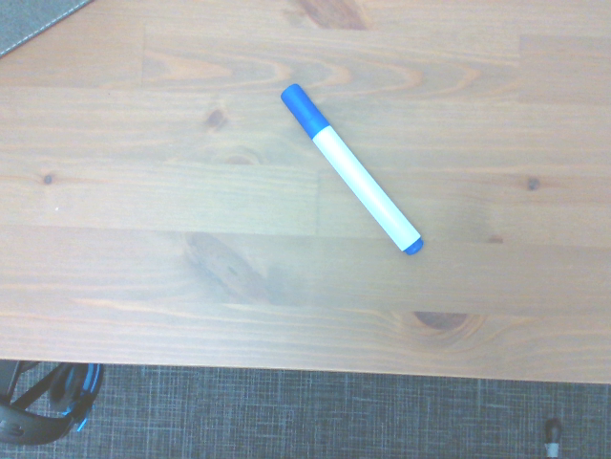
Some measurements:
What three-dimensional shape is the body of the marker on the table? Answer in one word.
Cylinder
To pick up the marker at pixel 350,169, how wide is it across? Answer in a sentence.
The marker at pixel 350,169 has a width of 1.5 centimetres.
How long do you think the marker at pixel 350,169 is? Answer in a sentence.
The longest side of the marker at pixel 350,169 is approximately 13.4 centimetres.
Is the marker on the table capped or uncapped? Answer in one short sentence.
The marker is capped.
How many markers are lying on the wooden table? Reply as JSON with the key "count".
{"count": 1}
